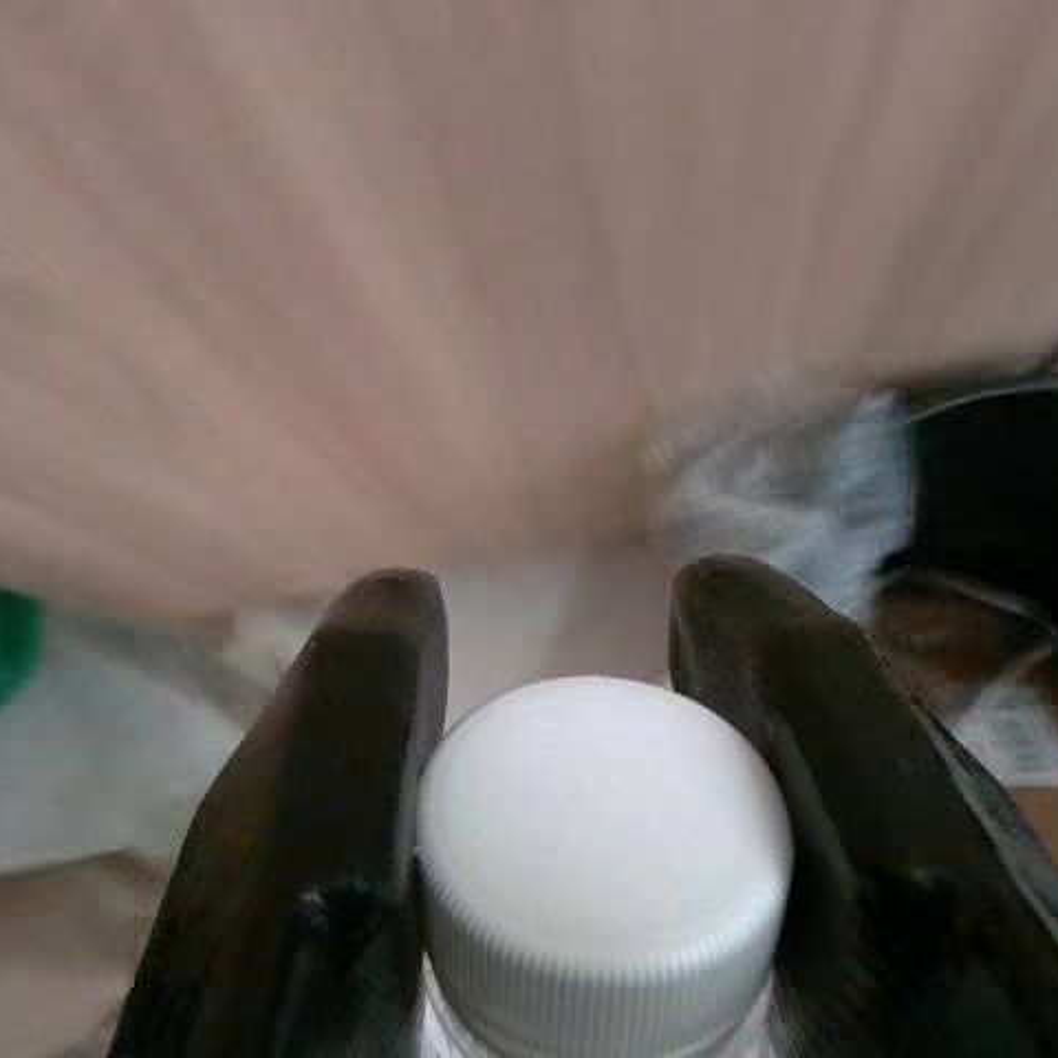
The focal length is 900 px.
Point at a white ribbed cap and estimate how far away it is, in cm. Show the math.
Position in the image: (602, 860)
Edge pixels: (422, 867), (792, 867)
Size in pixels = 792 - 422 = 370 px
Physical size ≈ 2.6 cm
Depth = focal length · physical size / size in pixels = 900 · 2.6 / 370 = 6.3 cm
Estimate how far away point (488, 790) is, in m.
0.066
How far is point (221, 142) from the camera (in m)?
0.215
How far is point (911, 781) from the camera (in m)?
0.059
